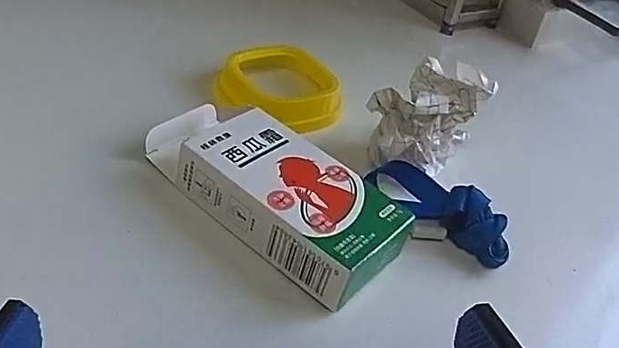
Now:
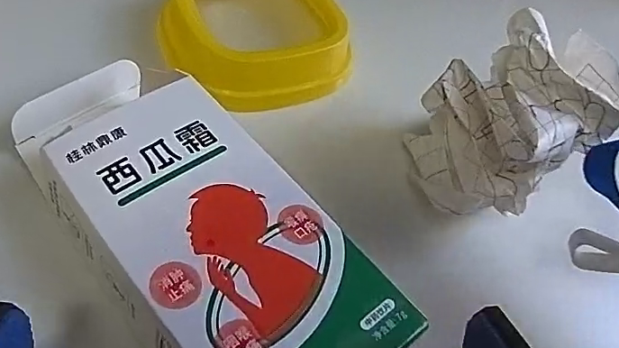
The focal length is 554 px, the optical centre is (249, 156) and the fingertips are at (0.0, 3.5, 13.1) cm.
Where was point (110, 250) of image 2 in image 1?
[241, 188]
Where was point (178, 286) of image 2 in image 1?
[282, 200]
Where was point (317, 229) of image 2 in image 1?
[347, 175]
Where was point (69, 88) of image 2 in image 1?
[178, 119]
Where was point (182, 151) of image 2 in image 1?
[265, 142]
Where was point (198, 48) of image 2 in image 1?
[250, 96]
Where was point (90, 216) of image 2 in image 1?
[226, 174]
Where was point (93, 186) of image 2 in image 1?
[222, 159]
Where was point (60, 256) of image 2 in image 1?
[191, 213]
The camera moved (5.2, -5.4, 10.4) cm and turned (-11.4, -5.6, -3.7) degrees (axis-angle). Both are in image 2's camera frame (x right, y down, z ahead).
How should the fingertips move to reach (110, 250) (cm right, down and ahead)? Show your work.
Match in image 1: (241, 188)
Lens distortion: small
Corrected for the turn = (241, 188) rotated by (11.4, 5.6, 3.7) degrees = (297, 78)
Disparity in x = 297 - 110 = 187 px
Pixels from centre = 297 - 249 = 48 px
Depth = (focal length * move right - pixels from centre * move ahead) / disparity = (554 * 5.2 - 48 * 10.4) / 187 = (2880.8 - 499.2) / 187 = 2381.6 / 187 = 12.7 cm
Right of the camera = (x - centre x) * depth / focal length = (110 - 249) * 12.7 / 554 = -3.2 cm
Down from the camera = (y - centre y) * depth / focal length = (250 - 156) * 12.7 / 554 = 2.2 cm
Offset = (right, down, depth) - fingertips = (-3.2, 2.2, 12.7) - (0.0, 3.5, 13.1) = (-3.2, -1.3, -0.4) cm
Between the fingers? maybe
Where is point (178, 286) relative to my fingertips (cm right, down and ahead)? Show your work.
Match in image 1: (282, 200)
Lens distortion: small
Corrected for the turn = (282, 200) rotated by (11.4, 5.6, 3.7) degrees = (338, 93)
Disparity in y = 93 - 286 = -193 px
Pixels from centre = 93 - 156 = -63 px
Depth = (focal length * move down - pixels from centre * move ahead) / disparity = (554 * (-5.4) - (-63) * 10.4) / (-193) = (-2991.6 - (-655.2)) / (-193) = -2336.4 / (-193) = 12.1 cm
Right of the camera = (x - centre x) * depth / focal length = (178 - 249) * 12.1 / 554 = -1.6 cm
Down from the camera = (y - centre y) * depth / focal length = (286 - 156) * 12.1 / 554 = 2.8 cm
Offset = (right, down, depth) - fingertips = (-1.6, 2.8, 12.1) - (0.0, 3.5, 13.1) = (-1.6, -0.7, -1.0) cm
Between the fingers? yes
